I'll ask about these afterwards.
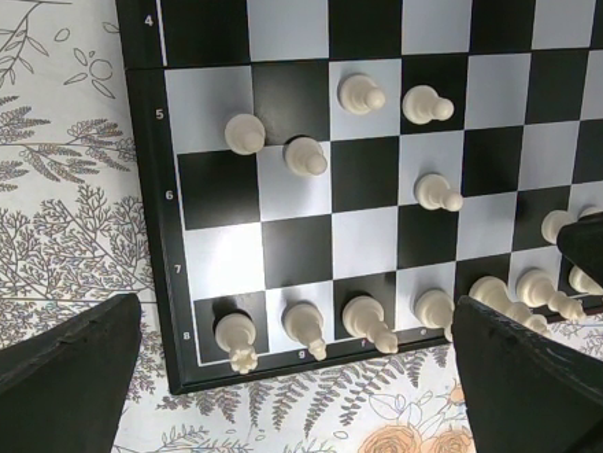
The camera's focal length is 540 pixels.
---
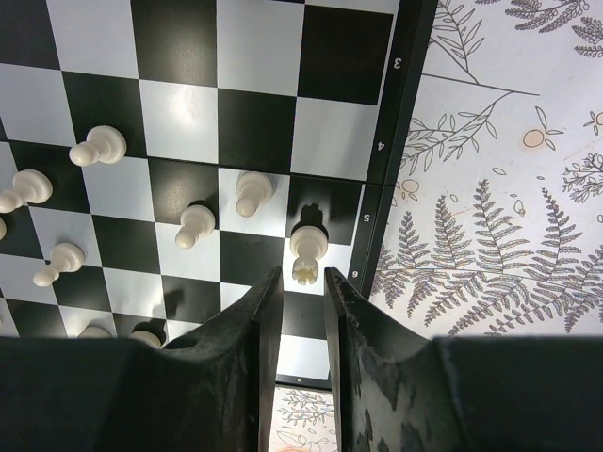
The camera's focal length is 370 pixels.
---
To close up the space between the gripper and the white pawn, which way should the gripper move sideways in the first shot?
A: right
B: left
A
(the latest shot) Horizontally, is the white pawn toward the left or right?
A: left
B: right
A
